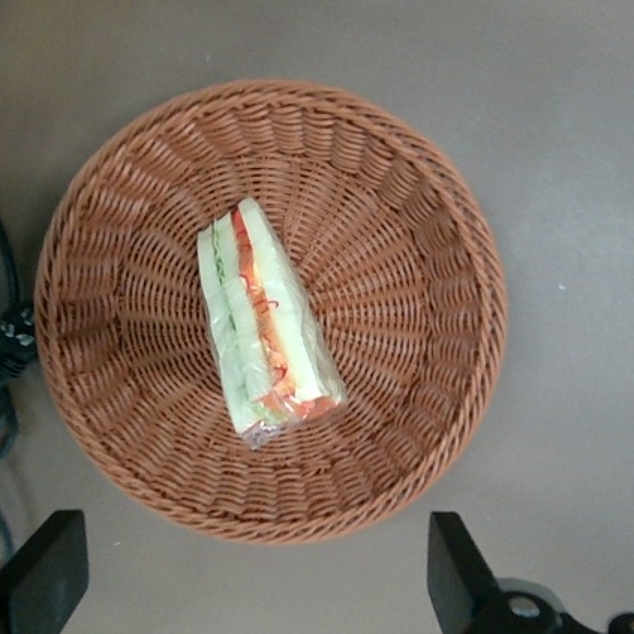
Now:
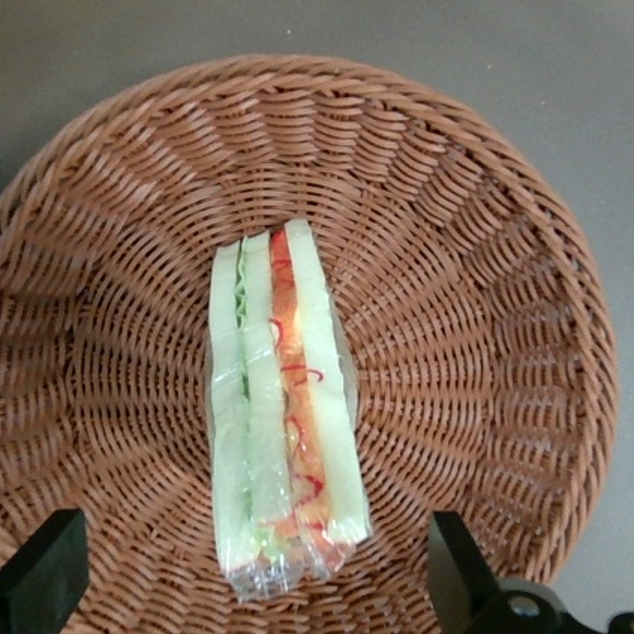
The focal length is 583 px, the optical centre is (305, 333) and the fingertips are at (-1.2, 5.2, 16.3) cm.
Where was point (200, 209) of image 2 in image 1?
[179, 207]
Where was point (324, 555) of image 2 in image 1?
[298, 412]
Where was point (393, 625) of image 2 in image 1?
[389, 464]
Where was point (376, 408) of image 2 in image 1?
[340, 317]
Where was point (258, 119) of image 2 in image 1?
[199, 136]
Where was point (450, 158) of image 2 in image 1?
[339, 127]
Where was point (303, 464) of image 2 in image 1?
[273, 360]
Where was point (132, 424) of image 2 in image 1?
[176, 371]
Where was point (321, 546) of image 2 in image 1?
[294, 407]
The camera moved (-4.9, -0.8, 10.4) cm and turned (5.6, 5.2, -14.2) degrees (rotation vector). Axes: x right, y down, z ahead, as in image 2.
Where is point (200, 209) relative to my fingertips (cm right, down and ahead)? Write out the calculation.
In image 1: (179, 207)
Lens distortion: small
Without the rotation = (179, 207) rotated by (-5.6, -5.2, 14.2) degrees = (154, 230)
Shift in x = 154 - 200 = -46 px
Pixels from centre = 154 - 305 = -151 px
Depth = (focal length * move right - pixels from centre * move ahead) / shift = (583 * (-4.9) - (-151) * 10.4) / (-46) = (-2856.7 - (-1570.4)) / (-46) = -1286.3 / (-46) = 28.0 cm
Right of the camera = (x - centre x) * depth / focal length = (200 - 305) * 28.0 / 583 = -5.0 cm
Down from the camera = (y - centre y) * depth / focal length = (209 - 333) * 28.0 / 583 = -6.0 cm
From the fingertips = (right, down, depth) - fingertips = (-5.0, -6.0, 28.0) - (-1.2, 5.2, 16.3) = (-3.8, -11.2, 11.7) cm
Between the fingers? no
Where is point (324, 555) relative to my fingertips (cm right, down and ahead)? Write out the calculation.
In image 1: (298, 412)
Lens distortion: small
Without the rotation = (298, 412) rotated by (-5.6, -5.2, 14.2) degrees = (218, 460)
Shift in x = 218 - 324 = -106 px
Pixels from centre = 218 - 305 = -87 px
Depth = (focal length * move right - pixels from centre * move ahead) / shift = (583 * (-4.9) - (-87) * 10.4) / (-106) = (-2856.7 - (-904.8)) / (-106) = -1951.9 / (-106) = 18.4 cm
Right of the camera = (x - centre x) * depth / focal length = (324 - 305) * 18.4 / 583 = 0.6 cm
Down from the camera = (y - centre y) * depth / focal length = (555 - 333) * 18.4 / 583 = 7.0 cm
From the fingertips = (right, down, depth) - fingertips = (0.6, 7.0, 18.4) - (-1.2, 5.2, 16.3) = (1.8, 1.8, 2.1) cm
Between the fingers? no
